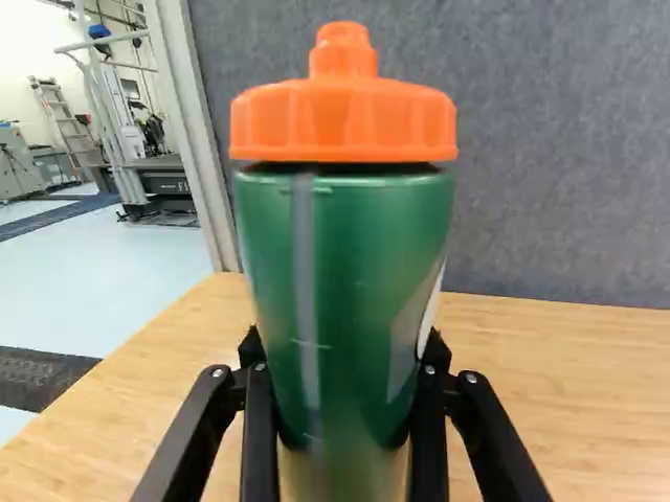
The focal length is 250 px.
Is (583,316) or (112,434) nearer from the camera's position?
(112,434)

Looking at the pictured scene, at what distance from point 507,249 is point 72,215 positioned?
4320 mm

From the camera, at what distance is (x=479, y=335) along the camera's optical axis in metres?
0.263

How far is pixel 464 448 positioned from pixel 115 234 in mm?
3165

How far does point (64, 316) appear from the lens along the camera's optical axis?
1.331 m

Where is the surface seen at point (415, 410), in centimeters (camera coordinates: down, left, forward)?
(6.4, -3.1, 10.6)

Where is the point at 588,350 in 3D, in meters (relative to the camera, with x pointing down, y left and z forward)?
(0.089, -0.244, 0.241)

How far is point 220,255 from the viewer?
39.4 cm

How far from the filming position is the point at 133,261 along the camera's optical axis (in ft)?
6.128

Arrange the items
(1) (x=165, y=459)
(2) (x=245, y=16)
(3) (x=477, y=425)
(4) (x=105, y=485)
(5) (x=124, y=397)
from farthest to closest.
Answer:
(2) (x=245, y=16) → (5) (x=124, y=397) → (4) (x=105, y=485) → (3) (x=477, y=425) → (1) (x=165, y=459)

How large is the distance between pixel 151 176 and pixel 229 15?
2565 millimetres

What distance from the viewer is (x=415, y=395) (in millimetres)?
113

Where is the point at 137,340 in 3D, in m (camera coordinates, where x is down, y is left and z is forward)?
(0.085, 0.220, 0.264)

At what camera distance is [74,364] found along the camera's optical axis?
41.58 inches

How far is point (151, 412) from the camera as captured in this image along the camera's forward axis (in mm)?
194

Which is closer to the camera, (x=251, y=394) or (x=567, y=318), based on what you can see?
(x=251, y=394)

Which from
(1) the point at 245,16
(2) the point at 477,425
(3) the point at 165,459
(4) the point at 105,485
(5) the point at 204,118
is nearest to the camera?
(3) the point at 165,459

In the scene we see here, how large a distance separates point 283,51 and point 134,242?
2616 millimetres

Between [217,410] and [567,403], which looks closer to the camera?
[217,410]

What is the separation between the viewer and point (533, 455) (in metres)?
0.163

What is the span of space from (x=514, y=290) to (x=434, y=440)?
0.324m

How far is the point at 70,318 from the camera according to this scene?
1.316 m

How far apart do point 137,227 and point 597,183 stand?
3273 millimetres
